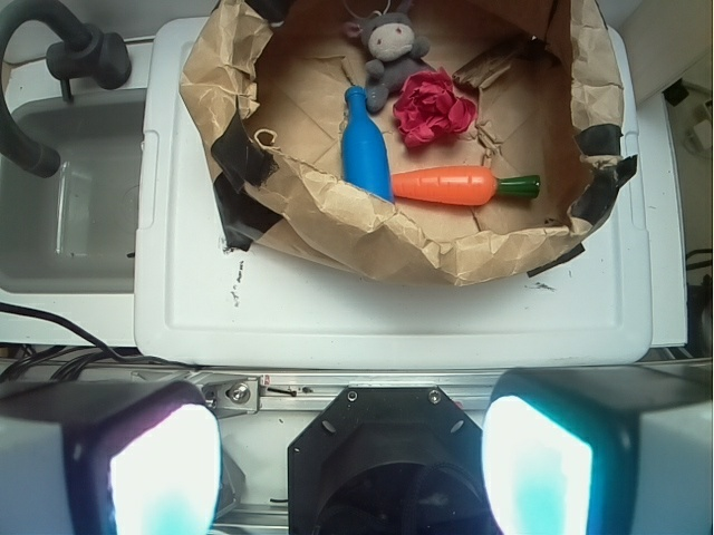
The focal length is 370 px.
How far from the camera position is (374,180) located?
25.4 cm

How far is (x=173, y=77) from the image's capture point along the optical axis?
29.1 cm

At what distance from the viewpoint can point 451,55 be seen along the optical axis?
0.942 feet

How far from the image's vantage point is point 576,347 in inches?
10.67

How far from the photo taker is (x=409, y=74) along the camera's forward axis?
0.879 feet

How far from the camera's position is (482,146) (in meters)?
0.28

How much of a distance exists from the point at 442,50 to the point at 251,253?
0.22 m

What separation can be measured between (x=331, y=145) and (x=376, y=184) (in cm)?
6.0

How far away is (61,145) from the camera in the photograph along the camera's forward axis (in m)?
0.31

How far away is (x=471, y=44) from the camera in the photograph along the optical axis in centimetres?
28.7

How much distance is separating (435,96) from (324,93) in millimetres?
90

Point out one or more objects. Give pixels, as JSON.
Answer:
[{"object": "black hexagonal base plate", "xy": [391, 451]}]

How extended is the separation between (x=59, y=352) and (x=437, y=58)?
0.40 m

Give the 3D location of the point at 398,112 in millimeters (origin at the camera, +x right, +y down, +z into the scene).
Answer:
(45, -120, 271)

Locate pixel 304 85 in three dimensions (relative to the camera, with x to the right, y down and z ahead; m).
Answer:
(-0.028, -0.151, 0.291)
